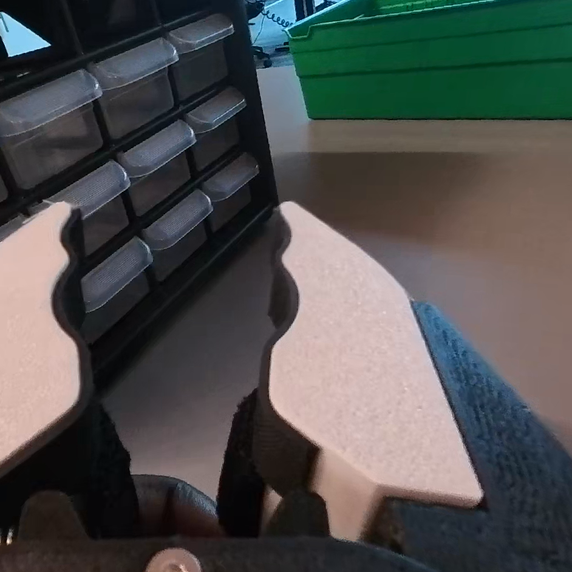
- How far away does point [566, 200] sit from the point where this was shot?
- 35.0 centimeters
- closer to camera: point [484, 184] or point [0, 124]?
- point [0, 124]
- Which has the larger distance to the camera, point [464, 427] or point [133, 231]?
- point [133, 231]
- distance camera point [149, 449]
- 22.1 centimeters
